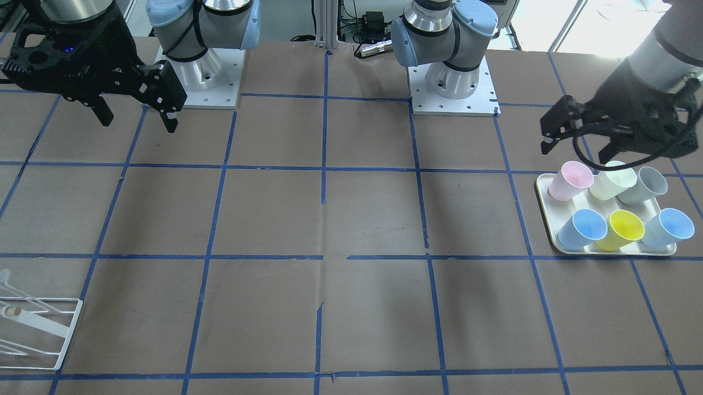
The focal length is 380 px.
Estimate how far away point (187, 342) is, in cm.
74.9
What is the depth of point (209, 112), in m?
1.039
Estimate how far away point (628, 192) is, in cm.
91.5
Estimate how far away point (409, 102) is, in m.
1.089
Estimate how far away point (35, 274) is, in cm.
80.3
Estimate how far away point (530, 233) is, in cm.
90.5
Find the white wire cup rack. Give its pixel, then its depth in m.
(48, 326), 0.691 m
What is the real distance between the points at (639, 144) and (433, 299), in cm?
46.4
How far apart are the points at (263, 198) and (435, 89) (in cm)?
58.2
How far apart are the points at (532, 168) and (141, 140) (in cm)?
101.4
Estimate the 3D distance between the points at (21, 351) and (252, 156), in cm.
59.7
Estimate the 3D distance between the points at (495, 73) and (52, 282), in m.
1.257
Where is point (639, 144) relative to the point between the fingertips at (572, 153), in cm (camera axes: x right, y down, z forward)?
6.3, -0.6, -5.4
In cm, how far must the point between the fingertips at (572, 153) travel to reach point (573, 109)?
11.8
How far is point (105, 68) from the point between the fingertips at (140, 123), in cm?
12.2
